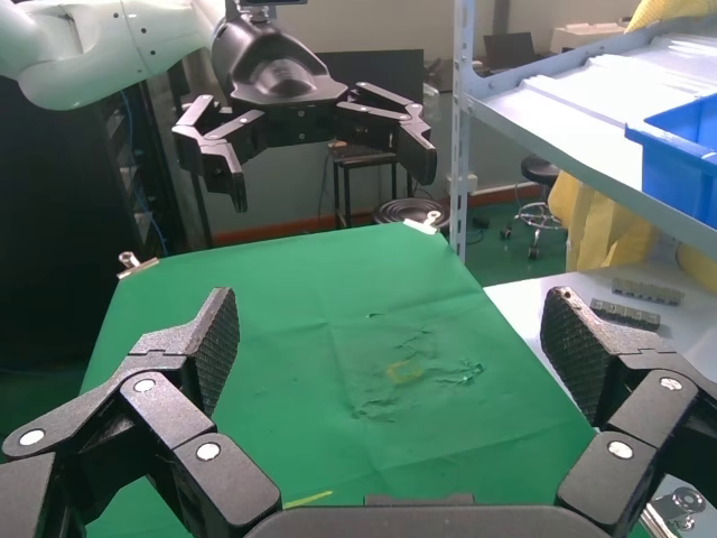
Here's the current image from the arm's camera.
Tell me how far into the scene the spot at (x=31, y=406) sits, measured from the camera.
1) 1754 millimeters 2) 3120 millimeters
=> 1
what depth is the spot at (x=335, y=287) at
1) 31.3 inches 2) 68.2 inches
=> 1
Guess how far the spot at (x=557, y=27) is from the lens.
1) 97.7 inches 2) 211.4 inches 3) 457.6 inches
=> 1
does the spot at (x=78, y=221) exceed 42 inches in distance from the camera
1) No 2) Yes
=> 2
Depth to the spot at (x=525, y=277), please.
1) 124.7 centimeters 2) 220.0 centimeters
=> 2
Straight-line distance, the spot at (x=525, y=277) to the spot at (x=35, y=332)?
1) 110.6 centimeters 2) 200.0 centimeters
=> 2
